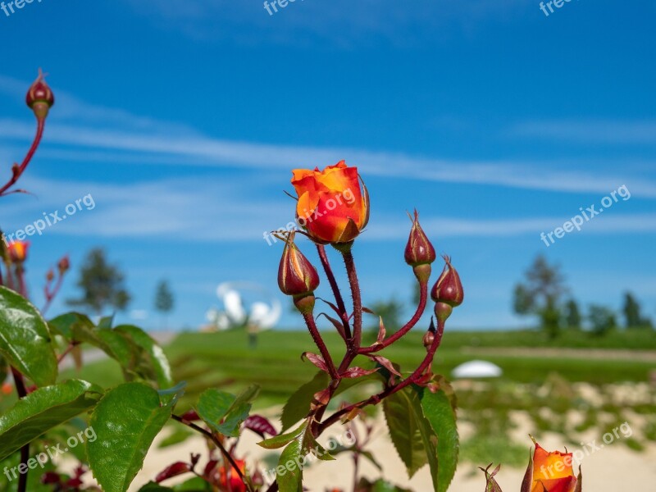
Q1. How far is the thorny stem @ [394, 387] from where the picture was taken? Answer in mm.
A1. 462 millimetres

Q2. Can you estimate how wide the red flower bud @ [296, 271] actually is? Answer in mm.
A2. 17 millimetres

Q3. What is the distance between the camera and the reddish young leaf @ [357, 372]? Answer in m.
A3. 0.449 metres

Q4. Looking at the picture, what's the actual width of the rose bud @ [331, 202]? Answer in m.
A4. 0.035 metres

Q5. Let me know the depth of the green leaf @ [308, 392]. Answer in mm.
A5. 499 millimetres

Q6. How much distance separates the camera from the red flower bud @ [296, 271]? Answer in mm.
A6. 442 millimetres

